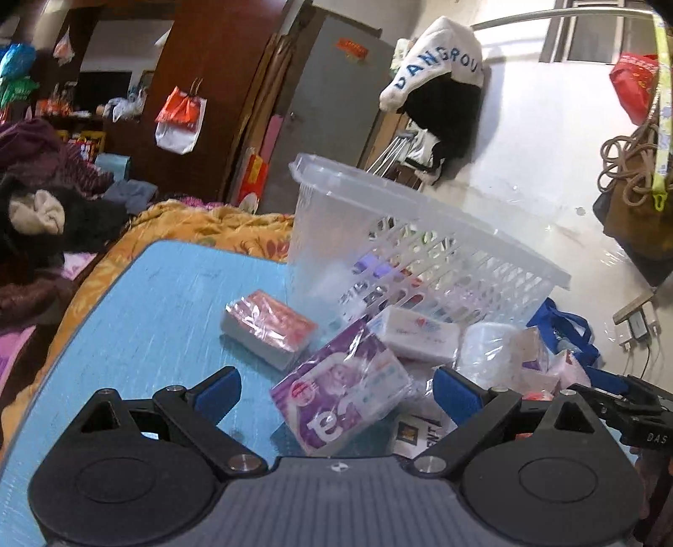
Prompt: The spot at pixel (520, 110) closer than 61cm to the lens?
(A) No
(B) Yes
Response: (A)

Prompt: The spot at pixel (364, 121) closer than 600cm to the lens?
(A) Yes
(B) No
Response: (A)

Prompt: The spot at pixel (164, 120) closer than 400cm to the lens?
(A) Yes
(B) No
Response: (A)

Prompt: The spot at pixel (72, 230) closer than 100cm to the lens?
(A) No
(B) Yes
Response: (B)

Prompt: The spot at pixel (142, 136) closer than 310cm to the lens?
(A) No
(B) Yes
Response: (B)

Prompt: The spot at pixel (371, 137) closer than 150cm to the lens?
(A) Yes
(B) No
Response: (B)

